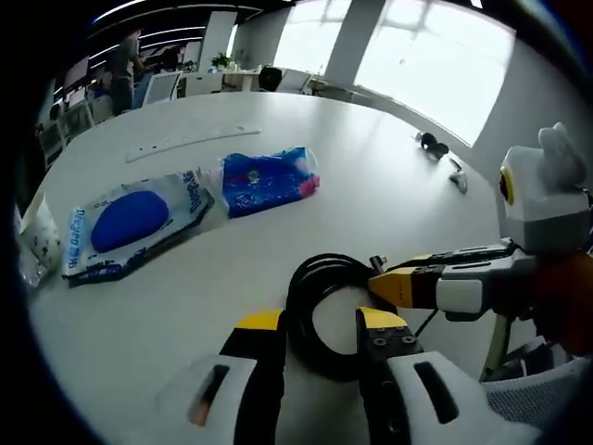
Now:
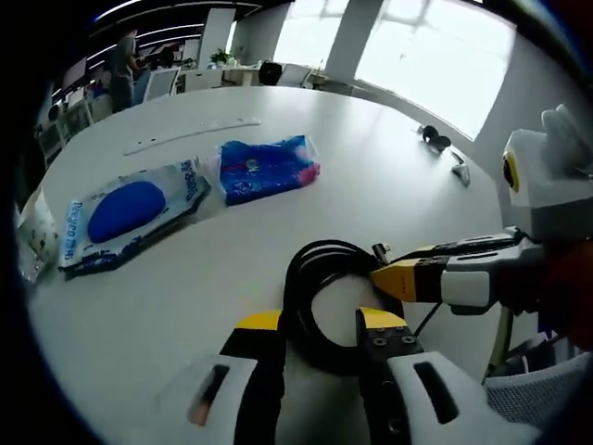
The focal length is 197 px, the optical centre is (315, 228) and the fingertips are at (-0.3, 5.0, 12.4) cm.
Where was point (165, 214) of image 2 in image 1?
[169, 226]
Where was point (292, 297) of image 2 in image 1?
[293, 306]
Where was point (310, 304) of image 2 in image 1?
[311, 314]
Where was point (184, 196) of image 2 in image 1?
[188, 207]
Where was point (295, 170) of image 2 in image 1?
[295, 182]
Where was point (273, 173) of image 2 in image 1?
[274, 186]
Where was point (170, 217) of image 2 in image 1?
[175, 229]
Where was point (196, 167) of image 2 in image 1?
[199, 178]
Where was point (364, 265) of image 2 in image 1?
[362, 277]
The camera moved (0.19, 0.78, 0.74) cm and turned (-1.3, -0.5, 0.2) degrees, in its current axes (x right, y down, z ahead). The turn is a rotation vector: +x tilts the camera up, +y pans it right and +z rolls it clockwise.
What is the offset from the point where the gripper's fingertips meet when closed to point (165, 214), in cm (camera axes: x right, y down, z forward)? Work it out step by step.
In image 1: (169, 226)
Lens distortion: too large to triangulate
Depth by eye ≈ 14.9 cm
Right of the camera ≈ -14.5 cm
Down from the camera ≈ -1.3 cm
Offset = (right, down, depth) − fingertips = (-14.5, -1.3, 14.9) − (-0.3, 5.0, 12.4) = (-14.2, -6.3, 2.5) cm
Is that point where the fingertips would close? no
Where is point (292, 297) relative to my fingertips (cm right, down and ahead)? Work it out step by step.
In image 1: (293, 306)
Lens distortion: small
Corrected for the turn = (293, 306) rotated by (1.3, 0.5, -0.2) degrees = (295, 301)
Shift in y = 301 − 297 = 4 px, too small to triangulate
Depth by eye ≈ 12.9 cm
Right of the camera ≈ -1.6 cm
Down from the camera ≈ 4.8 cm
Offset = (right, down, depth) − fingertips = (-1.6, 4.8, 12.9) − (-0.3, 5.0, 12.4) = (-1.3, -0.2, 0.5) cm
Is that point where the fingertips would close? yes
